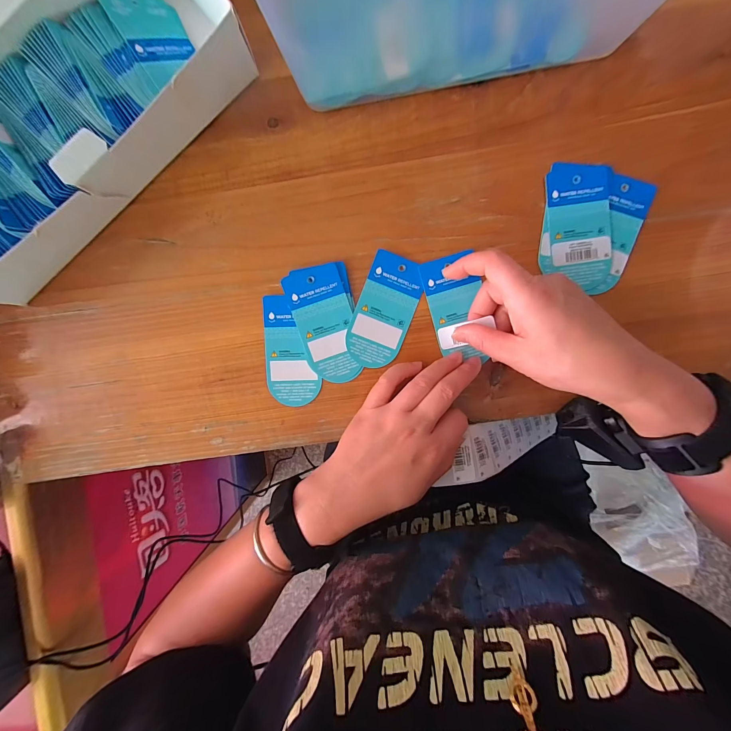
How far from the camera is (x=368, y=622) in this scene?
0.18 meters

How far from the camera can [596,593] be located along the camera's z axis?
0.18 m

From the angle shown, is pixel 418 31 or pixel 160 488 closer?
pixel 418 31

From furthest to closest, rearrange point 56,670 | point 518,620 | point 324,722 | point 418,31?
point 56,670
point 418,31
point 518,620
point 324,722

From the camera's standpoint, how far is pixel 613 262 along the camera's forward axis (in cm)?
25.3

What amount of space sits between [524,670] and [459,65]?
1.300ft

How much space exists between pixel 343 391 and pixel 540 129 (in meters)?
0.26

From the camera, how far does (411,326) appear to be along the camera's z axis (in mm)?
263

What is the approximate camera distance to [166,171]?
0.26m

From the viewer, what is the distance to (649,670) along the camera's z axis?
14.6cm

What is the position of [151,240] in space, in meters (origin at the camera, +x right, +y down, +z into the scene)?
(-0.180, -0.105, 0.263)

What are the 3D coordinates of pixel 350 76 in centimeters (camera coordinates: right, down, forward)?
(-1.1, -22.2, 24.1)

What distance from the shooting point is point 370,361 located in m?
0.26

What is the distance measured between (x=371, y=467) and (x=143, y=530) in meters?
0.46

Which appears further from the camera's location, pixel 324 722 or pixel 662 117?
pixel 662 117

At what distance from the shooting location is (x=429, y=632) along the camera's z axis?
0.607 ft

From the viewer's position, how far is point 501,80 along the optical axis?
0.810ft

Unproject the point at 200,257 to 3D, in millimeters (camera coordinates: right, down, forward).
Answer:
(-138, -90, 262)

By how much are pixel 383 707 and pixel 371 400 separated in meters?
0.17

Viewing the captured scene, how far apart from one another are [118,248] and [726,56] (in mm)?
505

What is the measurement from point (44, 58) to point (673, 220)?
471 millimetres

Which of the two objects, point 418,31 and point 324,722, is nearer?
point 324,722

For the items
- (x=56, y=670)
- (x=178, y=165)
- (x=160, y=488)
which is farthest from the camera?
(x=160, y=488)
